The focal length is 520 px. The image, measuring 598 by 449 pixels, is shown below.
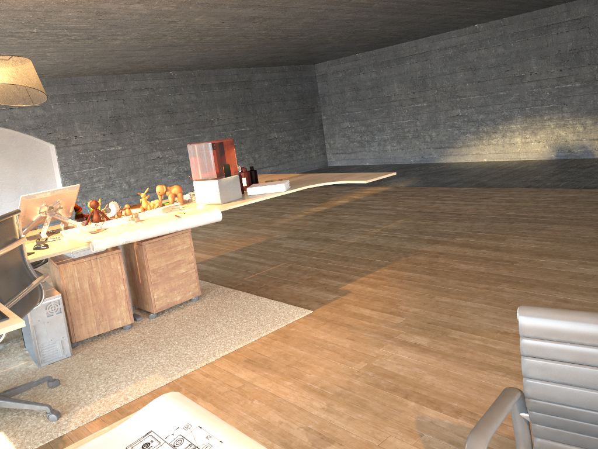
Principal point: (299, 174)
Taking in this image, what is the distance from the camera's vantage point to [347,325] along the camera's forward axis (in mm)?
3115

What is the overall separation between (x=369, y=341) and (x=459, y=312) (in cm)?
62

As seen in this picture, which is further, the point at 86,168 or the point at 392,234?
the point at 86,168

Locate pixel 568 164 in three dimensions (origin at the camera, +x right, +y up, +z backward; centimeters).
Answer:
(435, 16, -833)

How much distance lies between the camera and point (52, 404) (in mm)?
2638

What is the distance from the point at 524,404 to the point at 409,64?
10.4 m

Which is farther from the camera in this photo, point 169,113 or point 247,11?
point 169,113

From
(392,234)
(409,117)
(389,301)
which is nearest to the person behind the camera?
(389,301)

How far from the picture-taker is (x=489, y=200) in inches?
240

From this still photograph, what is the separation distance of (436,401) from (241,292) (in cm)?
206

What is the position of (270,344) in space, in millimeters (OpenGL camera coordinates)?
(-169, -991, -3013)

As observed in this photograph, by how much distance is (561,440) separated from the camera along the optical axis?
1020 mm

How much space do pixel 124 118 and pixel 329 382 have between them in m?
8.23

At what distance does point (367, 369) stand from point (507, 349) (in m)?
0.70

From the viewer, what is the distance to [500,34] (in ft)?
30.8

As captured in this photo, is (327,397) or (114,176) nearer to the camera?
(327,397)

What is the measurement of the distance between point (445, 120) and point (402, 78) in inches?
53.7

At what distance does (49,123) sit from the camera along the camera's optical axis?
28.9 ft

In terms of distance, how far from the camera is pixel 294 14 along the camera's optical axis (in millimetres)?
6310

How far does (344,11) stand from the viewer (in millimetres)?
6540

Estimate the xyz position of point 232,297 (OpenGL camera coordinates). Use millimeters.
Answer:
(-506, -933, -3897)

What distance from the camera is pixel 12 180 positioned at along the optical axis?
8.72 meters

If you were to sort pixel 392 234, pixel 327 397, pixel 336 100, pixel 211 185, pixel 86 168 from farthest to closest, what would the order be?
pixel 336 100 > pixel 86 168 > pixel 392 234 > pixel 211 185 > pixel 327 397
